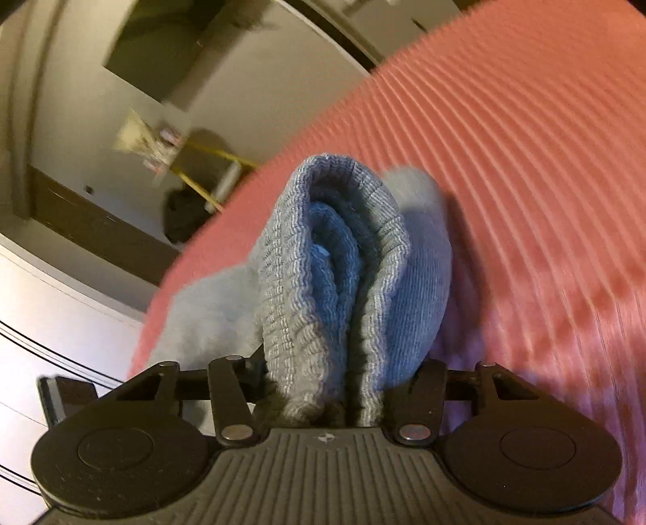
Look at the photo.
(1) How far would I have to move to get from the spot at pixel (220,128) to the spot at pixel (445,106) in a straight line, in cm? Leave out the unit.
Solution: 191
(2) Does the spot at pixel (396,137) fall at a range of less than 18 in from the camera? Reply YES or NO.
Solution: YES
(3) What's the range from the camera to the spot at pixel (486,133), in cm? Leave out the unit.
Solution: 18
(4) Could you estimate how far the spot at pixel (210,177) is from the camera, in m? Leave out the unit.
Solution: 2.05
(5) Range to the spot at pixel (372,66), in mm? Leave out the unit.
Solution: 1183
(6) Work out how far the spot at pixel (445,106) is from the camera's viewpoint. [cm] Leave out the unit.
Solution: 23
